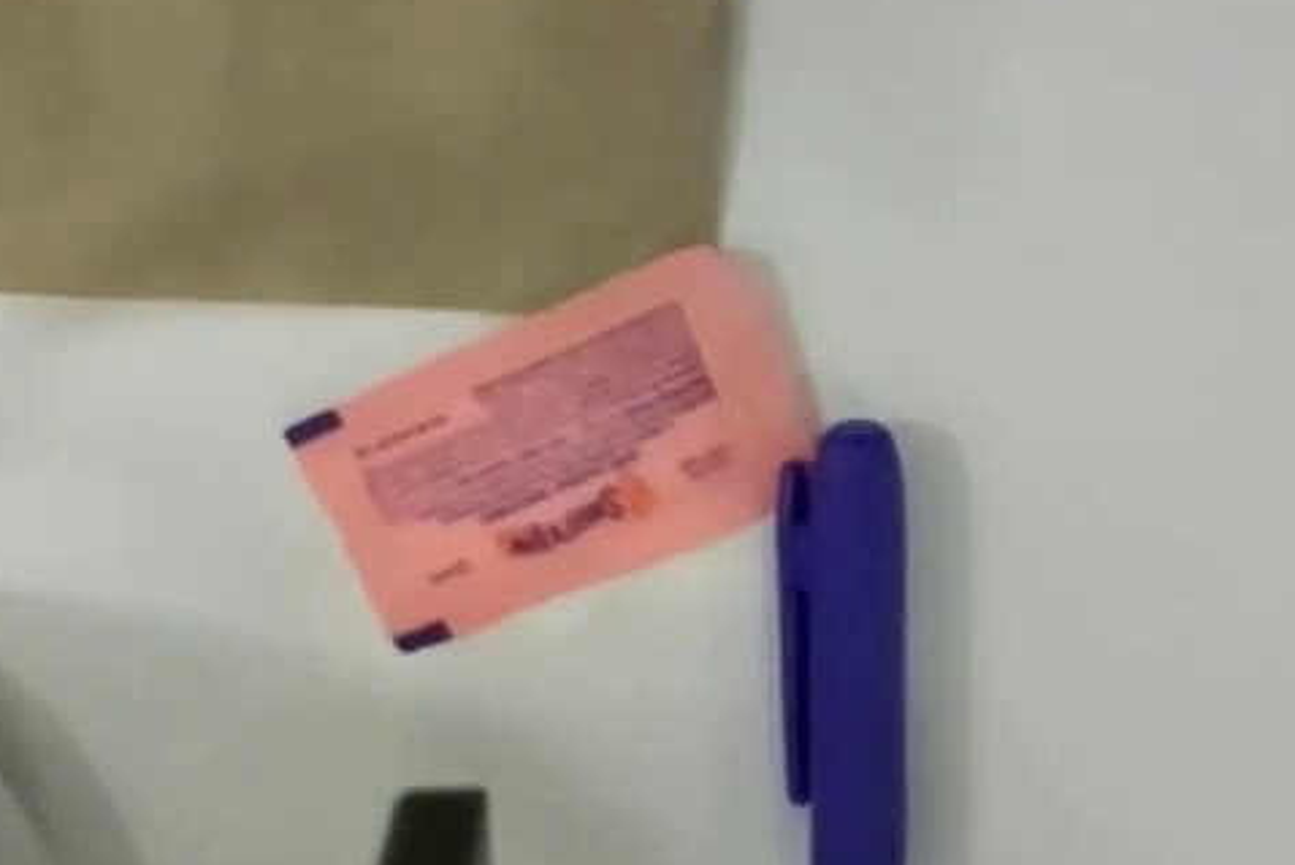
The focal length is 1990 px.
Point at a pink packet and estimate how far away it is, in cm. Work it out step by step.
Position in the image: (564, 454)
Edges: (344, 547), (790, 356)
Apparent span = √((790 − 344)² + (547 − 356)²) = 485 px
True span ≈ 6.2 cm
Depth = focal length × true span / apparent span = 1990 × 6.2 / 485 = 25.4 cm
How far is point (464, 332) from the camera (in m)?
0.247
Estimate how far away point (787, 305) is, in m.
0.244
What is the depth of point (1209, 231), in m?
0.236
